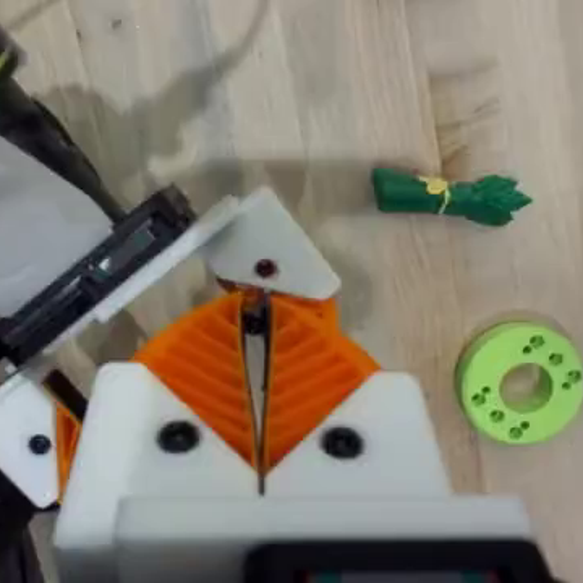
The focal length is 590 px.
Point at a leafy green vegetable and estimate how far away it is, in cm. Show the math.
Pixel: (449, 195)
Edges: (375, 193), (530, 202)
Size in the image = sqrt((530 - 375)^2 + (202 - 193)^2) = 155 px
True size: about 10.0 cm
Depth = focal length * true size / size in the image = 590 * 10.0 / 155 = 38.1 cm
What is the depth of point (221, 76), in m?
0.406
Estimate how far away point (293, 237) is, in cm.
24.2
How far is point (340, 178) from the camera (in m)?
0.417
